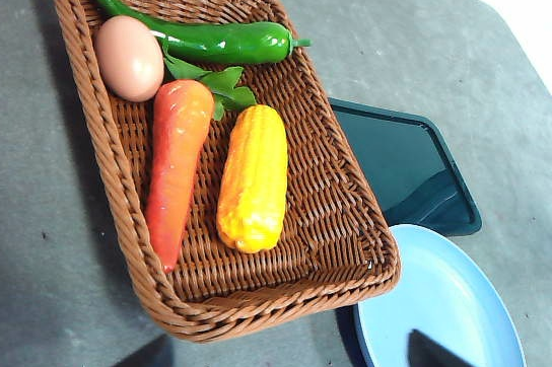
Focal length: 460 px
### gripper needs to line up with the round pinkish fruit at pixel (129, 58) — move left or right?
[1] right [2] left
2

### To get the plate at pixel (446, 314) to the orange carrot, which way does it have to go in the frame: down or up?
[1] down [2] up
2

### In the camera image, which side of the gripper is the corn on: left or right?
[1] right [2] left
2

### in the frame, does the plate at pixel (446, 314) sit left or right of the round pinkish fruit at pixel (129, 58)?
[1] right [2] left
1

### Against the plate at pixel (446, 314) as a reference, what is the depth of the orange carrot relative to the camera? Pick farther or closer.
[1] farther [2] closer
2

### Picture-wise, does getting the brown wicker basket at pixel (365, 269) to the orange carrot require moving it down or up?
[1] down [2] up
2

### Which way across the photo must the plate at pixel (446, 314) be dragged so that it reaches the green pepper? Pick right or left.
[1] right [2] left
2

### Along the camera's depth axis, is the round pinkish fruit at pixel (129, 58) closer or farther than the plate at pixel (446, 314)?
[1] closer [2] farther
1

